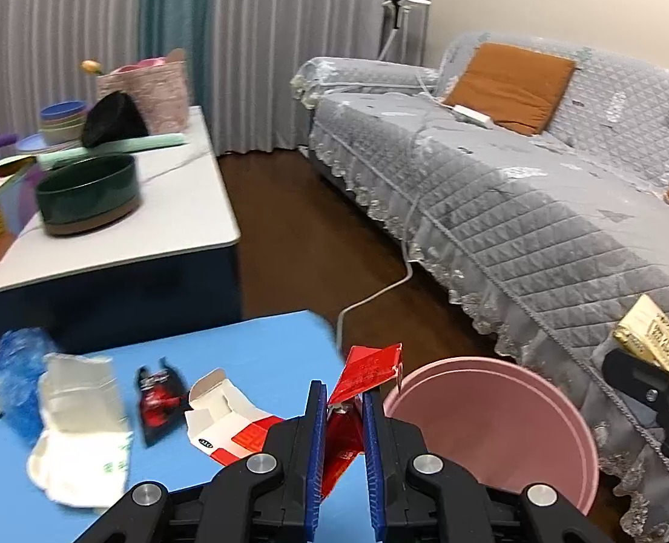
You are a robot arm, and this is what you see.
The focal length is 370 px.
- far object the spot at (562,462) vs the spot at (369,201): the spot at (369,201)
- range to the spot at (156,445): 0.9 feet
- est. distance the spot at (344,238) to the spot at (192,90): 4.2 feet
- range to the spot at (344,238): 4.2 feet
